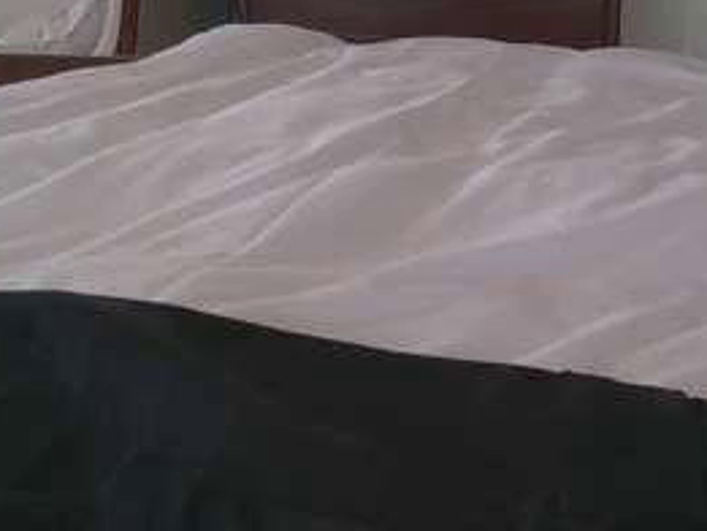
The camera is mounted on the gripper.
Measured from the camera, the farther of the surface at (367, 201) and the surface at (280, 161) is the surface at (280, 161).
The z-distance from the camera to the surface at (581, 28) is 121 in.
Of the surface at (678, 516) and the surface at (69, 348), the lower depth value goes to the surface at (678, 516).
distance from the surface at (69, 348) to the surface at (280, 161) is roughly 16 in
